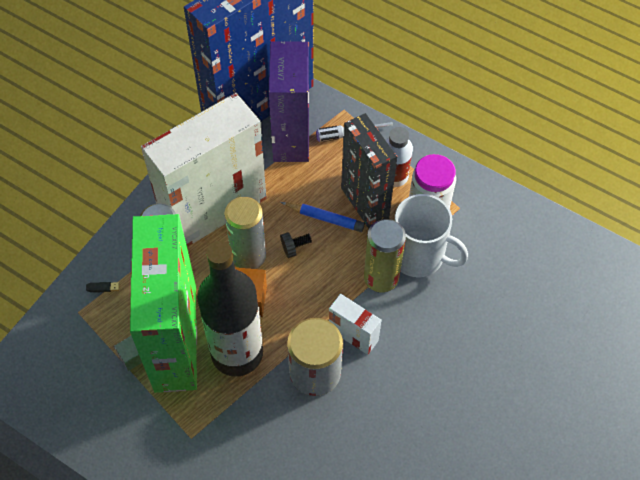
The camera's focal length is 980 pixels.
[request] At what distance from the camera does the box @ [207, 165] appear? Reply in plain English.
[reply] 1.36 meters or so.
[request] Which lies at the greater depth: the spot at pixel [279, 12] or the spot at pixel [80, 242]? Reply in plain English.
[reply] the spot at pixel [80, 242]
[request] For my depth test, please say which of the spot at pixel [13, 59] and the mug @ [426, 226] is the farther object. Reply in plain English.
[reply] The more distant is the spot at pixel [13, 59].
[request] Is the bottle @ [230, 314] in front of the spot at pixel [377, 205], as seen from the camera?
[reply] yes
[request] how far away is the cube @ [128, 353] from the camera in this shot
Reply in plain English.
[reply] The camera is 1.38 meters from the cube @ [128, 353].
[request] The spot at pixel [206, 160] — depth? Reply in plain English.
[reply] Close to 1.35 meters.
